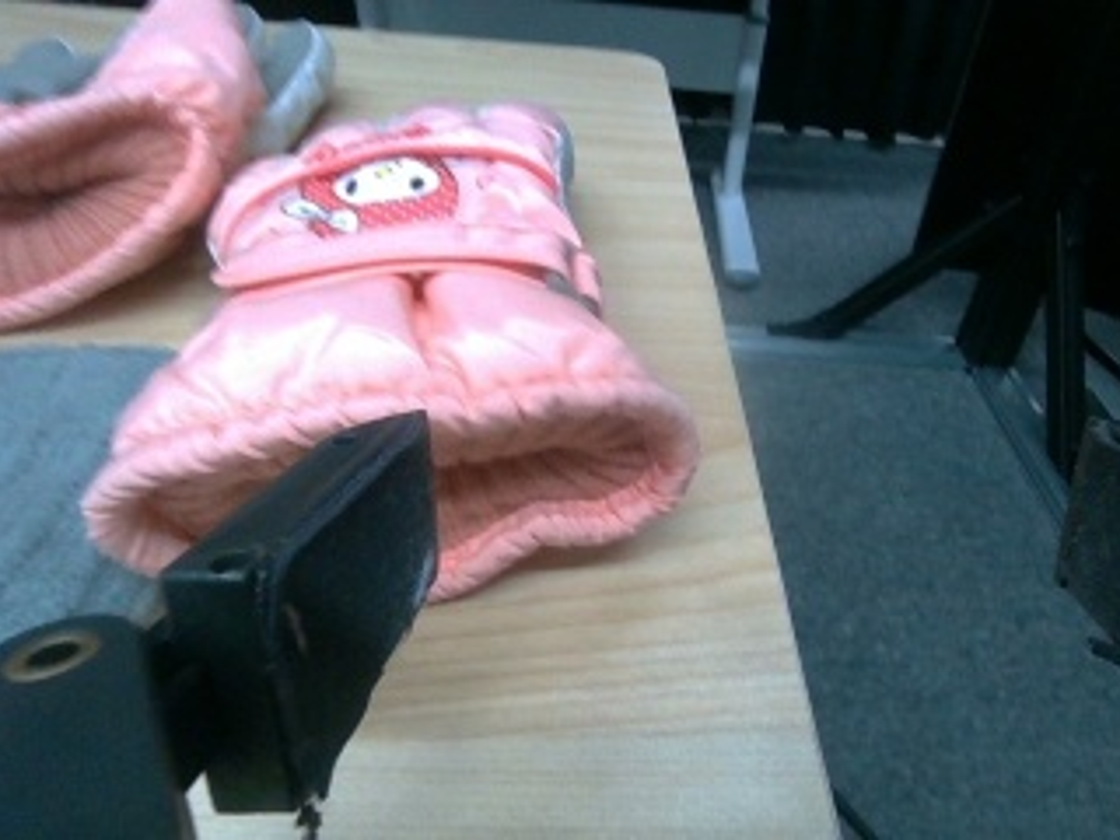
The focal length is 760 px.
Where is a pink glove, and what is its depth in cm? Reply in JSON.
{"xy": [407, 267], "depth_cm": 14.4}
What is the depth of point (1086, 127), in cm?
104.9
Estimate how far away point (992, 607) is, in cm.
91.7
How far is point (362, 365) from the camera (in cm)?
12.2
